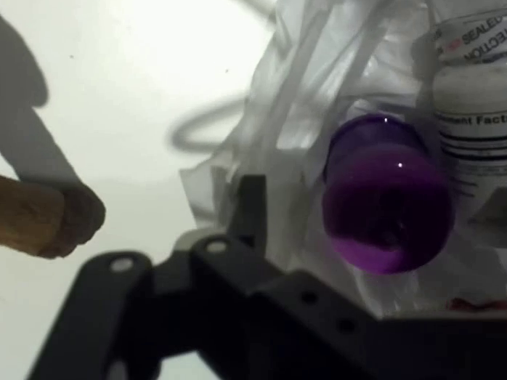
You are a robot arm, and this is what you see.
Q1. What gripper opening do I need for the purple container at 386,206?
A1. I'd say 41mm.

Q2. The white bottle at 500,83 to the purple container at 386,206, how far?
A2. Estimated: 57mm.

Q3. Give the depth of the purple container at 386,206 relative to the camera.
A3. 175mm from the camera.

